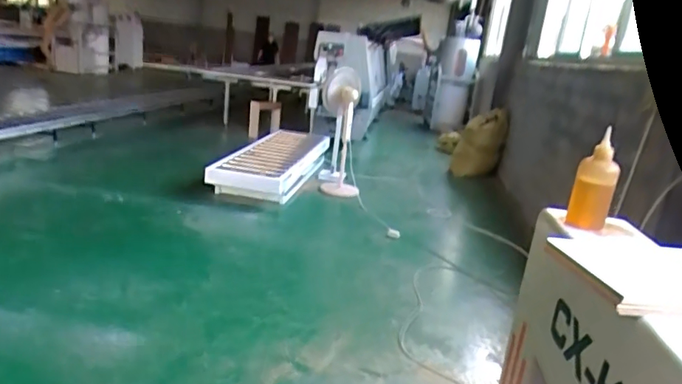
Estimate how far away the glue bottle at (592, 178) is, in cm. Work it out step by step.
Endpoints: (611, 125), (584, 230)
Real size ≈ 17.3 cm
Size in the image = sqrt((611 - 584)^2 + (230 - 125)^2) = 108 px
Focal length ≈ 510 px
Depth = focal length * real size / size in the image = 510 * 17.3 / 108 = 81.7 cm
